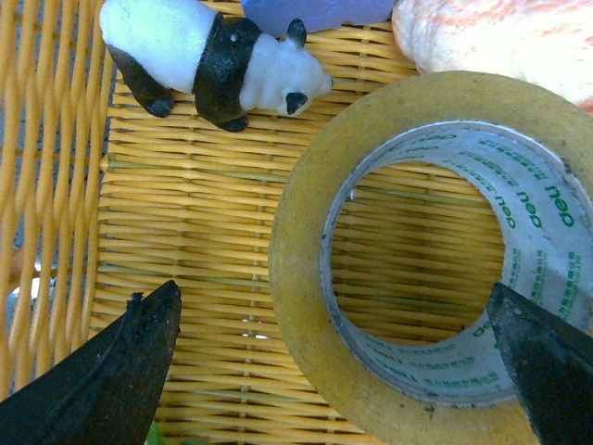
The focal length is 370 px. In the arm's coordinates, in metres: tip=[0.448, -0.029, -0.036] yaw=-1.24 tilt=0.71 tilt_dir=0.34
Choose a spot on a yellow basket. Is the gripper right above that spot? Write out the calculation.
Yellow basket: at (122, 201)
Spot straight below the gripper: (332, 295)
Gap right in the image ≈ -0.081 m
Gap up in the image ≈ 0.037 m
Image right, in the arm's axes = (cos(yaw), sin(yaw)) = (cos(-1.24), sin(-1.24)) = (0.325, -0.946)
Image up, in the arm's axes = (-sin(yaw), cos(yaw)) = (0.946, 0.325)
Move = gap right × image right + gap up × image up = -0.081 × (0.325, -0.946) + 0.037 × (0.946, 0.325) = (0.009, 0.089) m
Goal = tip + move = (0.448, -0.029) + (0.009, 0.089) = (0.457, 0.060) m
Distance to move = √(0.009² + 0.089²) = 0.089 m
Lined up (within 0.02 m)? 0.089 ≥ 0.02, so no
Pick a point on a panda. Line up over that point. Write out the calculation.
Panda: at (168, 45)
Spot straight below the gripper: (332, 295)
Gap right in the image ≈ -0.050 m
Gap up in the image ≈ 0.075 m
Image right, in the arm's axes = (cos(yaw), sin(yaw)) = (cos(-1.24), sin(-1.24)) = (0.325, -0.946)
Image up, in the arm's axes = (-sin(yaw), cos(yaw)) = (0.946, 0.325)
Move = gap right × image right + gap up × image up = -0.050 × (0.325, -0.946) + 0.075 × (0.946, 0.325) = (0.055, 0.072) m
Goal = tip + move = (0.448, -0.029) + (0.055, 0.072) = (0.503, 0.043) m
Distance to move = √(0.055² + 0.072²) = 0.091 m
Already lined up (within 0.02 m)? 0.091 ≥ 0.02, so no
